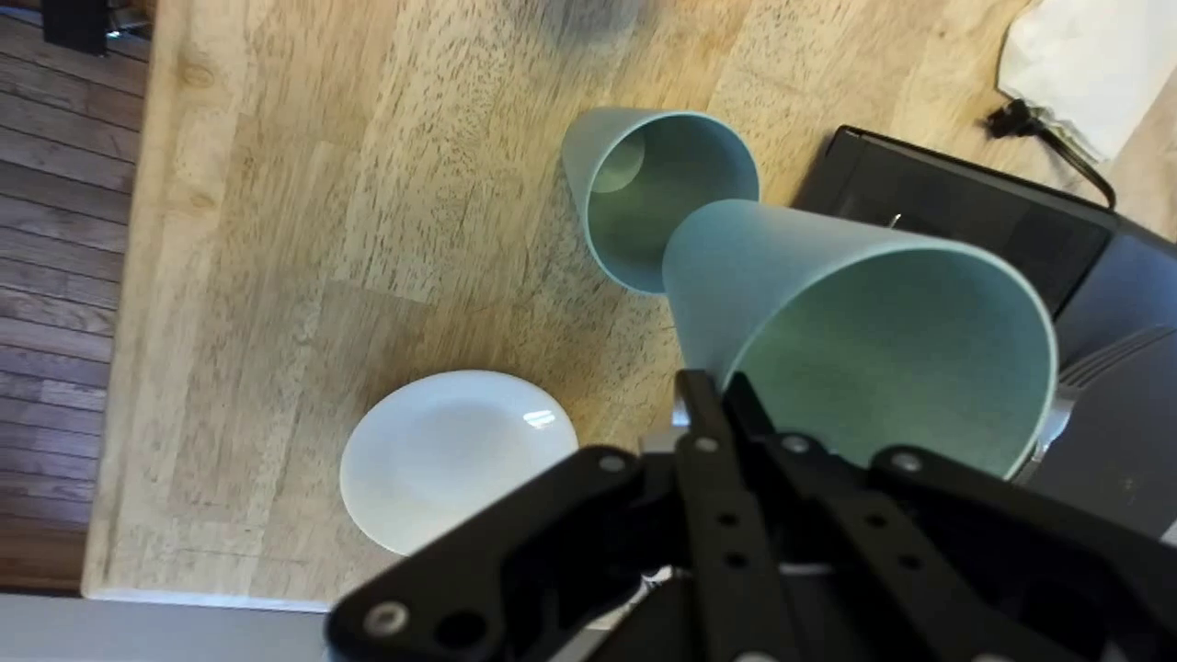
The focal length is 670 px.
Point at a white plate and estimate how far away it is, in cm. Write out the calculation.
Pixel: (467, 430)
Edges: (346, 508), (538, 388)
Apparent size = sqrt((538 - 346)**2 + (508 - 388)**2) = 226 px
Actual size ~ 16.2 cm
Distance from the camera = focal length * actual size / apparent size = 670 * 16.2 / 226 = 48.0 cm
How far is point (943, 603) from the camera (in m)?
0.08
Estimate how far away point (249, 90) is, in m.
0.36
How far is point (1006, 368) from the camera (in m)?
0.18
